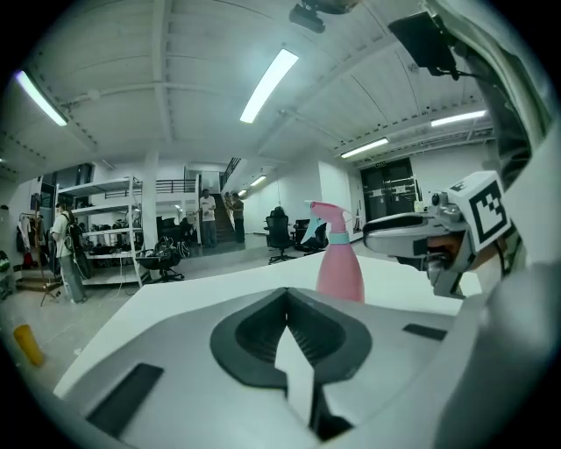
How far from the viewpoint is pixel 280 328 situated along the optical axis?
0.289 ft

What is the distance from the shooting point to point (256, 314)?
68 millimetres

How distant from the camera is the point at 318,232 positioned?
113.95 inches

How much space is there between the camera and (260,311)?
7.2 cm

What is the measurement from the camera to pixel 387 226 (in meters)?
0.149

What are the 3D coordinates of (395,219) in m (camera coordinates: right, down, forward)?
(0.151, -0.006, 0.145)

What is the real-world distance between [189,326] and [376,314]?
0.101m

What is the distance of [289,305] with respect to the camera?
0.092 m

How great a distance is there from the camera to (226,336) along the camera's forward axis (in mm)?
48

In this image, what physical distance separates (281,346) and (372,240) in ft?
0.715

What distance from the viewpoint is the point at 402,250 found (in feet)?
0.411

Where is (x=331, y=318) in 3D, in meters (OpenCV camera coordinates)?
(0.027, 0.051, 0.060)
